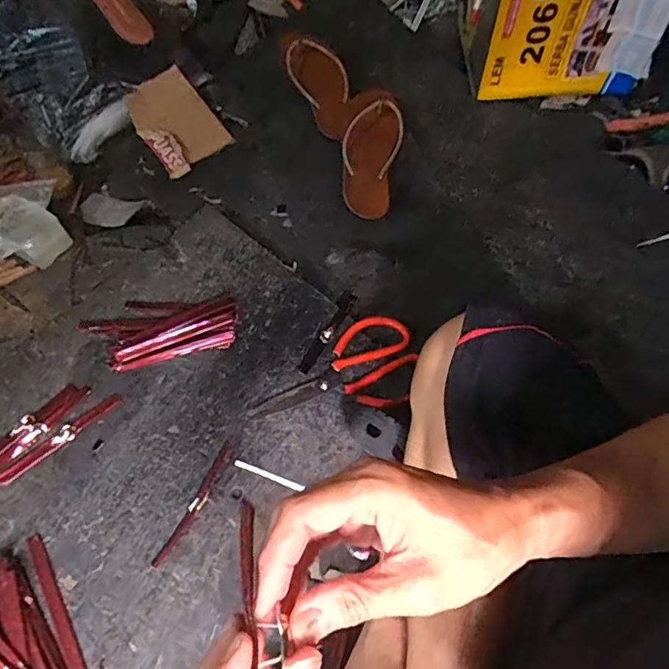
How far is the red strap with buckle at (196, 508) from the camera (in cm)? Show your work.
Endpoints: (236, 438), (156, 568)
Actual size ≈ 16.3 cm
Size in the image = sqrt((236 - 156)^2 + (568 - 438)^2) = 153 px
Focal length ≈ 540 px
Depth = focal length * actual size / size in the image = 540 * 16.3 / 153 = 57.5 cm
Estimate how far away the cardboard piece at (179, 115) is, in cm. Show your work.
Endpoints: (146, 80), (204, 159)
Actual size ≈ 15.4 cm
Size in the image = sqrt((204 - 146)^2 + (159 - 80)^2) = 98 px
Depth = focal length * actual size / size in the image = 540 * 15.4 / 98 = 84.9 cm
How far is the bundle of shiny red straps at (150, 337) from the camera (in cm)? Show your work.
Endpoints: (85, 331), (234, 296)
Actual size ≈ 19.0 cm
Size in the image = sqrt((234 - 85)^2 + (331 - 296)^2) = 153 px
Depth = focal length * actual size / size in the image = 540 * 19.0 / 153 = 67.1 cm
